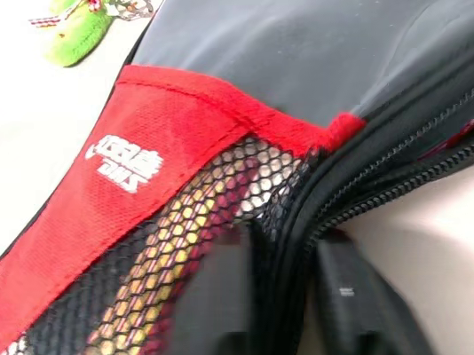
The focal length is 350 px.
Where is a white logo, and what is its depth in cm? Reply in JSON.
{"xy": [129, 164], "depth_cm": 10.6}
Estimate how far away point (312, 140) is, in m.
0.09
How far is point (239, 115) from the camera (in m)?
0.11
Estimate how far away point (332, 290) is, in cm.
6.9
